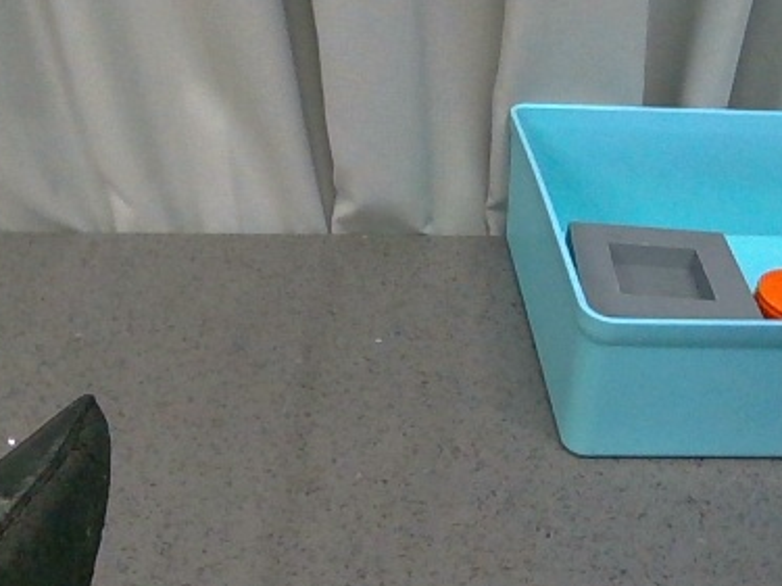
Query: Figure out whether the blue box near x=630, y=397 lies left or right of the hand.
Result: Easy: right.
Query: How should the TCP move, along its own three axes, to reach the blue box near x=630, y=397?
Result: Move the gripper 12.1cm right, 19.8cm down and 24.5cm forward.
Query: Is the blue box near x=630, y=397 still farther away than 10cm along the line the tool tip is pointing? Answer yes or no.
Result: yes
